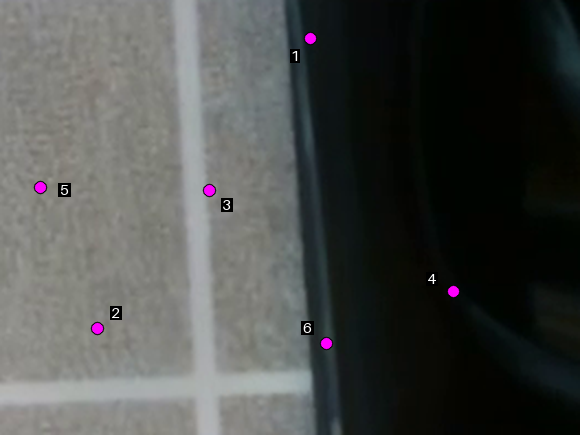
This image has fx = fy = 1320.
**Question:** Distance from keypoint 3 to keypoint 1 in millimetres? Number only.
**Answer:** 24

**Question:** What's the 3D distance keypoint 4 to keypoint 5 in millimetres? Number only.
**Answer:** 53

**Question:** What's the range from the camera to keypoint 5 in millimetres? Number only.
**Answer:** 162

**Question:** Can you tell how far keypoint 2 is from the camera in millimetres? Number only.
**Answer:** 163

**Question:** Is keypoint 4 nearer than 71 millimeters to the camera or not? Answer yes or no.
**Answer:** no

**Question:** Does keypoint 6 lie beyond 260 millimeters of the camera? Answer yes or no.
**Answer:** no

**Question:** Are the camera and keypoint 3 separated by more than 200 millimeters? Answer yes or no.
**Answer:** no

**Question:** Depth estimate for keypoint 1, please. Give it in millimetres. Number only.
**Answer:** 149

